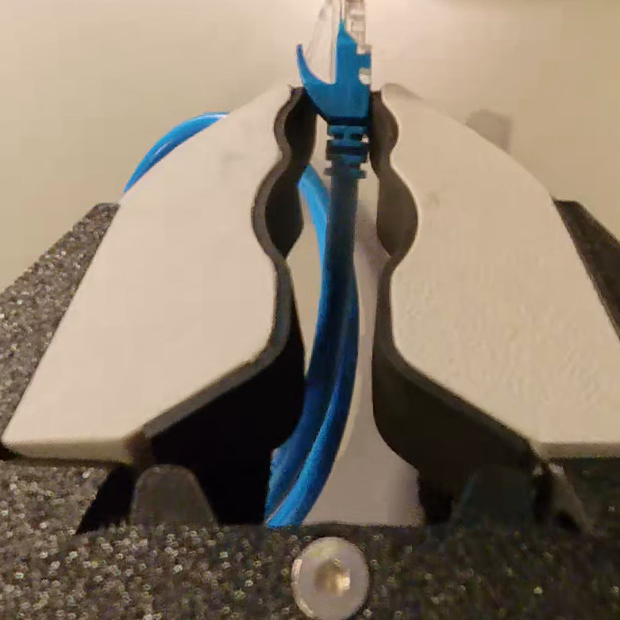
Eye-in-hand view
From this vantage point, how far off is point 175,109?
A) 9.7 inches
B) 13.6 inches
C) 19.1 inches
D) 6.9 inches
A
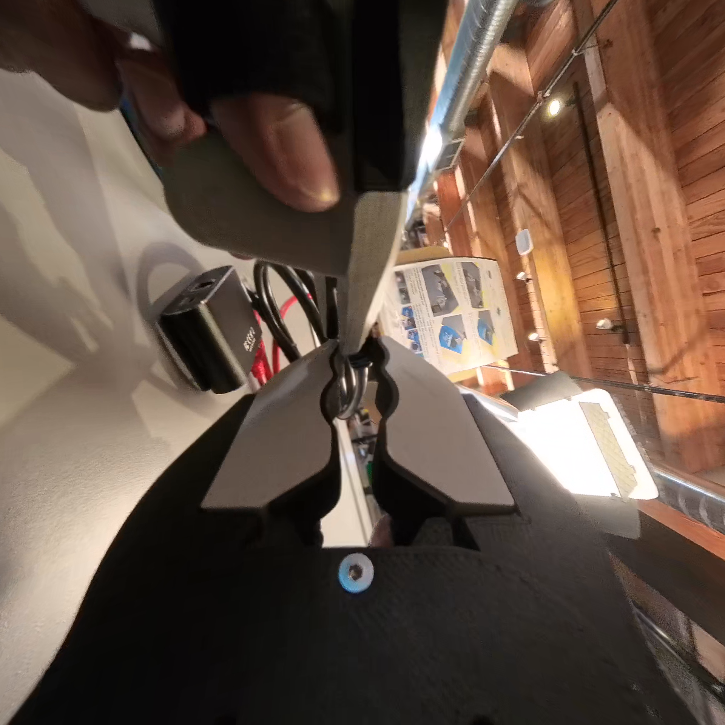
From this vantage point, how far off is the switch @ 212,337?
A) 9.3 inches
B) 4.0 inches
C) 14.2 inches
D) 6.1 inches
D
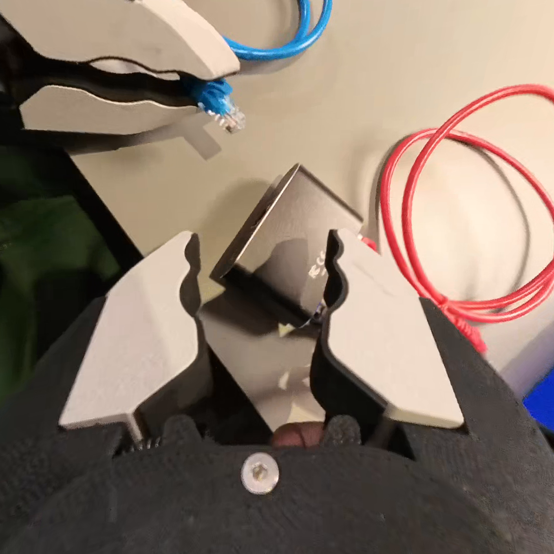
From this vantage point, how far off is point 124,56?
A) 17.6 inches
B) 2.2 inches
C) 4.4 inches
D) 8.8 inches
C
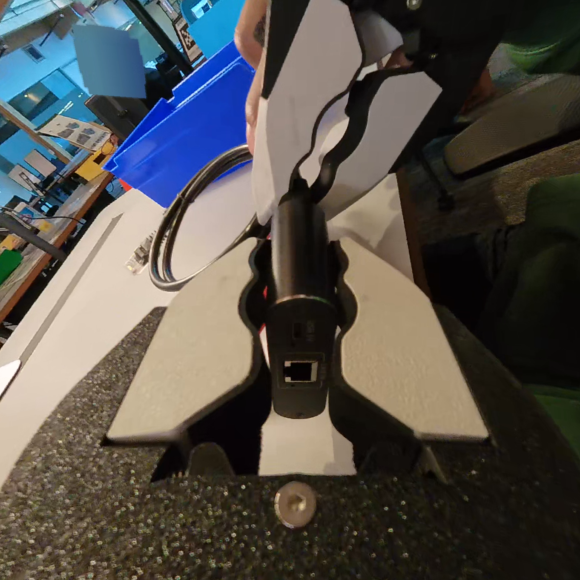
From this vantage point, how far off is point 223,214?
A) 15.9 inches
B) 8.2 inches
A
